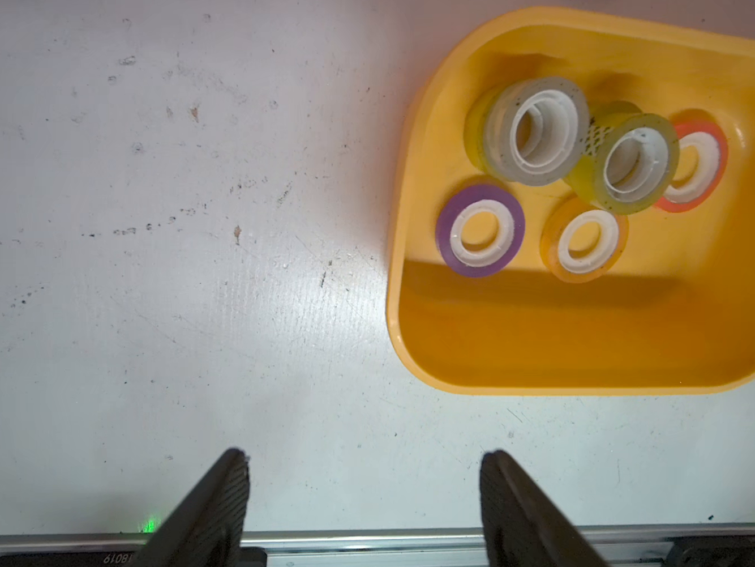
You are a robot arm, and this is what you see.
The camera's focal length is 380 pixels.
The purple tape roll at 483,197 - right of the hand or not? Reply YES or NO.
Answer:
YES
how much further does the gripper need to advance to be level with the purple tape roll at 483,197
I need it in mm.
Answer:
Around 143 millimetres
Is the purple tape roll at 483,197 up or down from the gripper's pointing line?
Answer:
Up
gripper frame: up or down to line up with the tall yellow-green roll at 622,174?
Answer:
Up
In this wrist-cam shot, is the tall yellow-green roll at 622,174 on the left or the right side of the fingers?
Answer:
Right
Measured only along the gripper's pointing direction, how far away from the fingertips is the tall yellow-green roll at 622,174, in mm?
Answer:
Around 143 millimetres
